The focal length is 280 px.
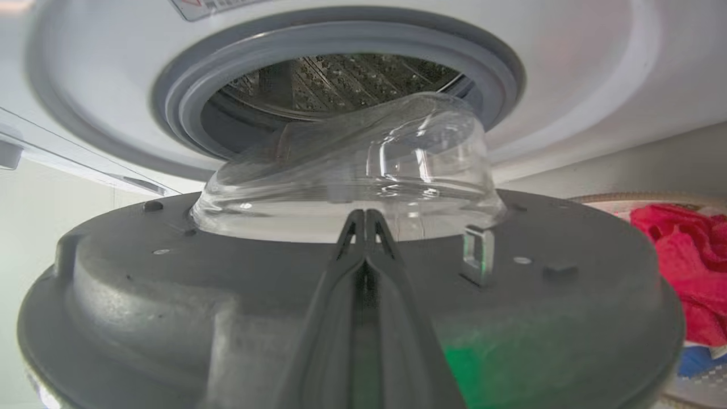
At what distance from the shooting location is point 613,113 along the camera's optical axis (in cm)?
27.0

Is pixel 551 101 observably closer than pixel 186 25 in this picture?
No

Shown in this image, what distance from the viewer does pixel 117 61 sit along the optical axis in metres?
0.157

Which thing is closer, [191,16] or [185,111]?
[191,16]

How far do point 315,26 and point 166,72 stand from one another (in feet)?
0.337

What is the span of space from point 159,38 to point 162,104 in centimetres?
8.0

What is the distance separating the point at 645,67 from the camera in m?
0.187

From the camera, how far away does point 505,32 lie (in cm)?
17.1

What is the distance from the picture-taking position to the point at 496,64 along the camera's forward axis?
20.7 centimetres

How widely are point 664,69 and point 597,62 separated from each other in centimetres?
4.8

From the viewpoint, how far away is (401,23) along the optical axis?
16.0 centimetres

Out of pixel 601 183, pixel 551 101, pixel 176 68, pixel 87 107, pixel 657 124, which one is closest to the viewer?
pixel 176 68

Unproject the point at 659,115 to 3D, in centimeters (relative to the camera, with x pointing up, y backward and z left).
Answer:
(9.4, -28.6, -32.6)

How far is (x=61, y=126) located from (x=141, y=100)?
3.08 inches

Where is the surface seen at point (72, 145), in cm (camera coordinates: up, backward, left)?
(5.3, -25.0, 26.6)

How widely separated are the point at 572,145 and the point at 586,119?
4.29 inches

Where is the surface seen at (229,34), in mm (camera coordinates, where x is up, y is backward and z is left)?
(94, -154, 73)

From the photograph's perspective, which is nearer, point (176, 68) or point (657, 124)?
point (176, 68)

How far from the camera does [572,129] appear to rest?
0.313 metres

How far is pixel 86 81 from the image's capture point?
16.7 cm

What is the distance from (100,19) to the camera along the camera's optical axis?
12.5 cm

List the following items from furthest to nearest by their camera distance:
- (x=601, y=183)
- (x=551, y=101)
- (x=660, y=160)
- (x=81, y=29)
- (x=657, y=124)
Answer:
(x=601, y=183), (x=660, y=160), (x=657, y=124), (x=551, y=101), (x=81, y=29)

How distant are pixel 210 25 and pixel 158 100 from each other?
9.5 centimetres
